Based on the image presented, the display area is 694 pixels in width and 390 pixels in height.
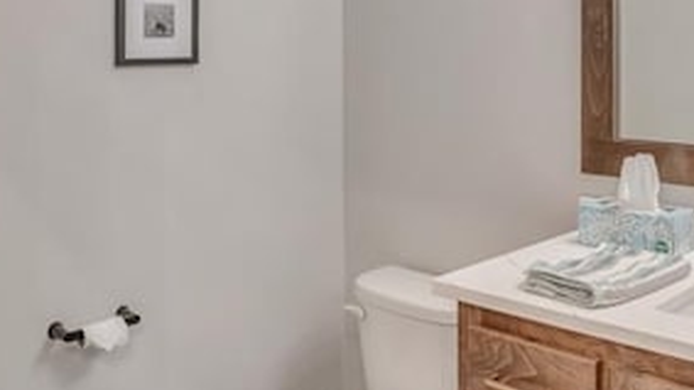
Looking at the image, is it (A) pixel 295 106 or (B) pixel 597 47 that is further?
(A) pixel 295 106

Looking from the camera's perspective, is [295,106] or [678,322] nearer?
[678,322]

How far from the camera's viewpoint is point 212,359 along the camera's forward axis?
2294 millimetres

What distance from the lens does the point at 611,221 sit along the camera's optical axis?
1.67 meters

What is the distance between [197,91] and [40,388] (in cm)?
79

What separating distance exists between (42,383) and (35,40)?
78 centimetres

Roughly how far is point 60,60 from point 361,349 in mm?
1080

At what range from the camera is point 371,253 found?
247 cm

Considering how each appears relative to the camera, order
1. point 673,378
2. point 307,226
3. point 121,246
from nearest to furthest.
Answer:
point 673,378 < point 121,246 < point 307,226

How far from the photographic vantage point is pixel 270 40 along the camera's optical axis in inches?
90.8

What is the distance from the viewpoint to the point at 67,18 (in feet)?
6.34

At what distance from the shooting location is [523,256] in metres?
1.67

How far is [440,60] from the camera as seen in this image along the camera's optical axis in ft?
7.18

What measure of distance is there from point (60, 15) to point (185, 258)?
2.24ft

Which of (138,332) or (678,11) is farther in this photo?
(138,332)

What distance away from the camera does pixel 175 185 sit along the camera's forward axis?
7.11 ft

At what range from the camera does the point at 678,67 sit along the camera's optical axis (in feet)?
5.67

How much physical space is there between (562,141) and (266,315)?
0.99 meters

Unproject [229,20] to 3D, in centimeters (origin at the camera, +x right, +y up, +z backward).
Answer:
(-31, 47, -221)

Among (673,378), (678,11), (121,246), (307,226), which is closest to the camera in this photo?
(673,378)

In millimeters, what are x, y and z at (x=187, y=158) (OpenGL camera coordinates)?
(-404, 99, -2177)

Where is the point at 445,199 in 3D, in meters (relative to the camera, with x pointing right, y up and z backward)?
(0.27, -0.01, -2.23)

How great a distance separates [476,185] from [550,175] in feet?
0.77
